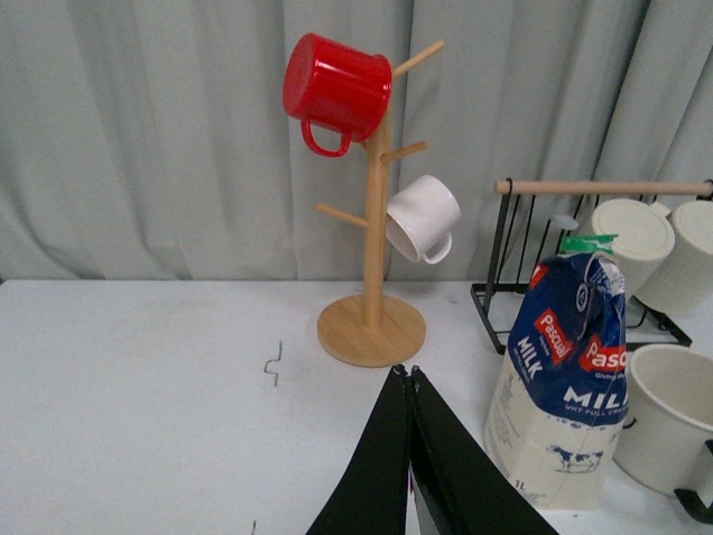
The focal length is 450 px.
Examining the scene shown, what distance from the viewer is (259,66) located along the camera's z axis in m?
0.452

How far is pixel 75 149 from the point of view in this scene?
489 millimetres

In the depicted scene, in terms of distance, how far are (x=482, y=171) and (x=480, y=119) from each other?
0.062m

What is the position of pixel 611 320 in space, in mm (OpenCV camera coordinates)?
(139, 29, 242)

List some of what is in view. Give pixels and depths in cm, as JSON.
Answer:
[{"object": "milk", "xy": [570, 380], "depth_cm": 26.6}]

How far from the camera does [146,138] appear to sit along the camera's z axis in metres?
0.493

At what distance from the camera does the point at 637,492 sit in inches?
13.84

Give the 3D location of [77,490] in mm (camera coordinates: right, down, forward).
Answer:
(-221, 177, 349)

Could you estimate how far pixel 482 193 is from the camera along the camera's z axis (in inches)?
21.03

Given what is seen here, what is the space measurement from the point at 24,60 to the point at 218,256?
27.8 cm

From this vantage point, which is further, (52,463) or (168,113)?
(168,113)

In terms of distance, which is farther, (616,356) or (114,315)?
(114,315)

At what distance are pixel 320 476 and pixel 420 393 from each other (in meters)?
0.315

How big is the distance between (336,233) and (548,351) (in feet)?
1.045

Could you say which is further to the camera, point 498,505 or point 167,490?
point 167,490

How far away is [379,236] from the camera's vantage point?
0.450 m

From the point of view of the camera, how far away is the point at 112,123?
1.571 ft

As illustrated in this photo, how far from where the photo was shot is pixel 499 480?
2.60 inches
